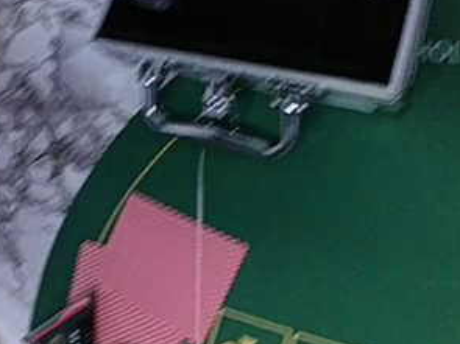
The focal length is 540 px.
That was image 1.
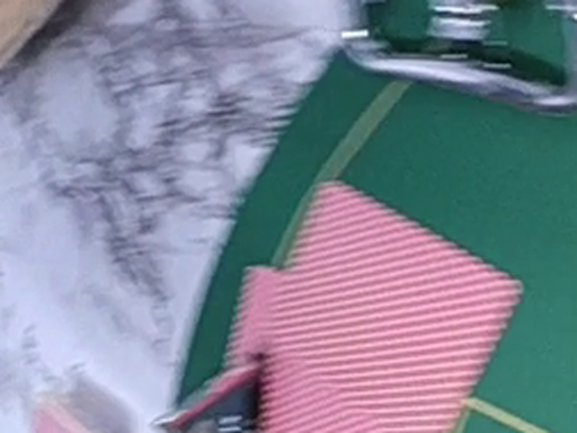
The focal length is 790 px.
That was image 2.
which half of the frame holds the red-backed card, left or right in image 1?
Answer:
left
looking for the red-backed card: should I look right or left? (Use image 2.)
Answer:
right
